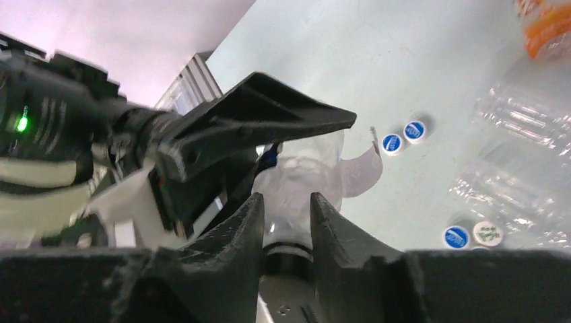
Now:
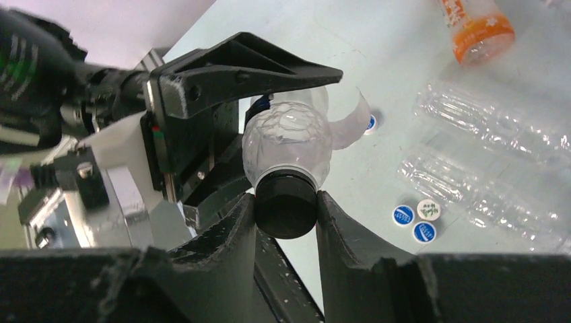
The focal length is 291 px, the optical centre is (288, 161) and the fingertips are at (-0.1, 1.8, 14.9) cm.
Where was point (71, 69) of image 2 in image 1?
[96, 116]
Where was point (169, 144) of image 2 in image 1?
[174, 197]
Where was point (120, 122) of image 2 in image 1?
[132, 176]
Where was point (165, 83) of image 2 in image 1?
[164, 150]
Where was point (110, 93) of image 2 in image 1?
[129, 140]
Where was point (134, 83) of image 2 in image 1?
[151, 127]
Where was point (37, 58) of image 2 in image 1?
[65, 115]
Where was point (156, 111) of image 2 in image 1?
[159, 171]
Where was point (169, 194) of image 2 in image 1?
[180, 233]
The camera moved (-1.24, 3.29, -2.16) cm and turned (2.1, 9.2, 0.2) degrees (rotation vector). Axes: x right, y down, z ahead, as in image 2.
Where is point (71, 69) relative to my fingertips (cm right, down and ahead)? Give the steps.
In image 1: (96, 116)
Lens distortion: small
Without the rotation = (96, 116) rotated by (-2.1, -9.2, -0.2) degrees = (21, 122)
Disparity in y = 122 - 69 = 53 px
Pixels from centre = 122 - 161 = -39 px
Depth = (focal length * move down - pixels from centre * move ahead) / disparity = (291 * 3.29 - (-39) * (-2.16)) / 53 = (957.39 - 84.24) / 53 = 873.15 / 53 = 16.5 cm
Right of the camera ~ -12.5 cm
Down from the camera ~ -5.3 cm
From the fingertips = (right, down, depth) - fingertips = (-12.5, -5.3, 16.5) - (-0.1, 1.8, 14.9) = (-12.4, -7.1, 1.6) cm
Is that point where the fingertips would close? no
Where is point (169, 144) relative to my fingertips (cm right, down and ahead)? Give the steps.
In image 1: (174, 197)
Lens distortion: small
Without the rotation = (174, 197) rotated by (-2.1, -9.2, -0.2) degrees = (115, 212)
Disparity in y = 212 - 144 = 68 px
Pixels from centre = 212 - 161 = 51 px
Depth = (focal length * move down - pixels from centre * move ahead) / disparity = (291 * 3.29 - 51 * (-2.16)) / 68 = (957.39 - (-110.16)) / 68 = 1067.55 / 68 = 15.7 cm
Right of the camera = (x - centre x) * depth / focal length = (169 - 288) * 15.7 / 291 = -6.4 cm
Down from the camera = (y - centre y) * depth / focal length = (144 - 161) * 15.7 / 291 = -0.9 cm
From the fingertips = (right, down, depth) - fingertips = (-6.4, -0.9, 15.7) - (-0.1, 1.8, 14.9) = (-6.3, -2.7, 0.8) cm
Is that point where the fingertips would close? no
